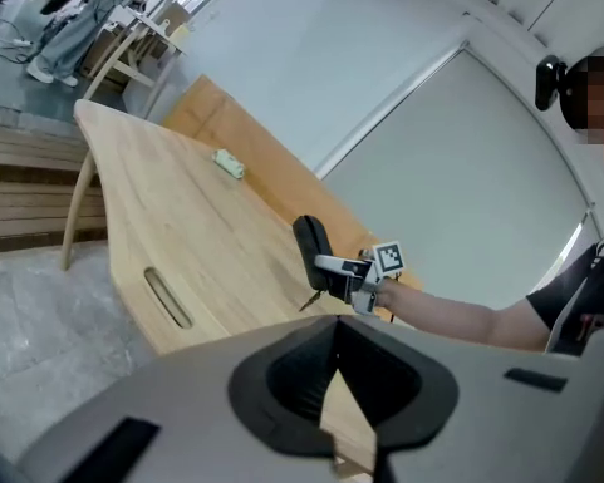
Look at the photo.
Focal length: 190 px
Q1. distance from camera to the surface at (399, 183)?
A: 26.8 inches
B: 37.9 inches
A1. B

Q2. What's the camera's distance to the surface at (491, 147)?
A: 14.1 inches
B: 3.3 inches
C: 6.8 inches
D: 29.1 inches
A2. D

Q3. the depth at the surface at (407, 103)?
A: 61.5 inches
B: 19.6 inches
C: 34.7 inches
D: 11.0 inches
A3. C

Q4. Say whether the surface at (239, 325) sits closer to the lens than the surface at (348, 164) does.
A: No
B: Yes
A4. B

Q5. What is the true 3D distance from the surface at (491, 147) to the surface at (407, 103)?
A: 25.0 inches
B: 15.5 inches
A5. A

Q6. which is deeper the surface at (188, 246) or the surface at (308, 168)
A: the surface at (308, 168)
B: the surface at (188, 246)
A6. A

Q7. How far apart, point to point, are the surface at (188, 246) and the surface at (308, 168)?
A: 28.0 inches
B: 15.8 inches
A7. A

